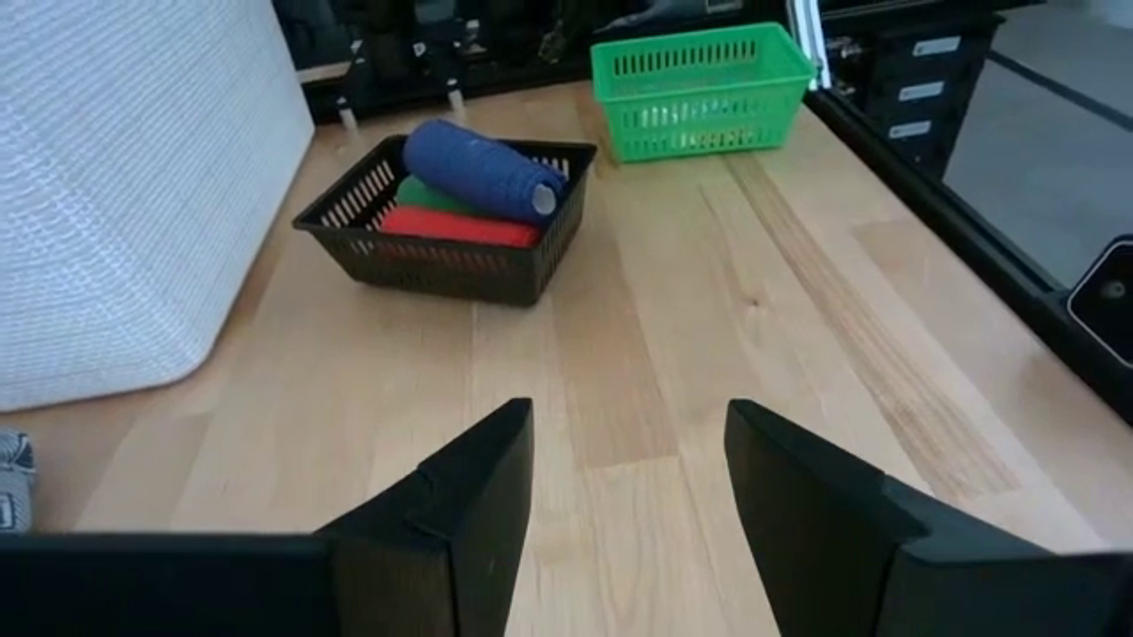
Work out how far the green roll located at 415,193 is from the camera's viewpoint.
Answer:
37.2 centimetres
The blue roll located at 462,161 width?
Answer:
3.9 centimetres
Camera-to-blue roll located at 462,161 range?
Answer:
33.5 centimetres
Compute the norm of the vector from the blue roll located at 462,161 to the green roll located at 415,193.
Answer:
5.4 centimetres
